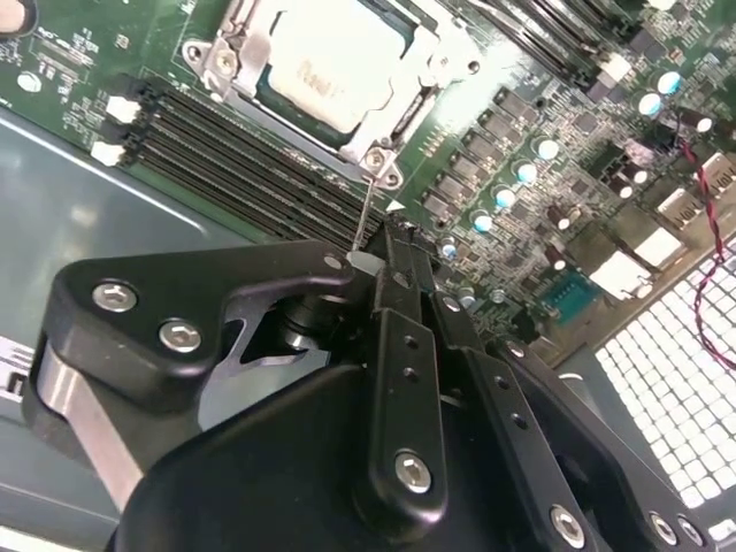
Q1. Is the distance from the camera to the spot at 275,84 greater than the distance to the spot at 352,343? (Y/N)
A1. Y

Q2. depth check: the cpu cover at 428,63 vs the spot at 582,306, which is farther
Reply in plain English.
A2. I'd go with the spot at 582,306.

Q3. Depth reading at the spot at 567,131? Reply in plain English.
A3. Looks like 0.192 m.

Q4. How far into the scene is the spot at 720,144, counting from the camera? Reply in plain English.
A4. 0.187 m from the camera.

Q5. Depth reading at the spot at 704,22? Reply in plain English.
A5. Somewhere near 0.170 m.

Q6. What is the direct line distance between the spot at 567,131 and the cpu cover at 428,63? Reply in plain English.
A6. Close to 0.067 m.

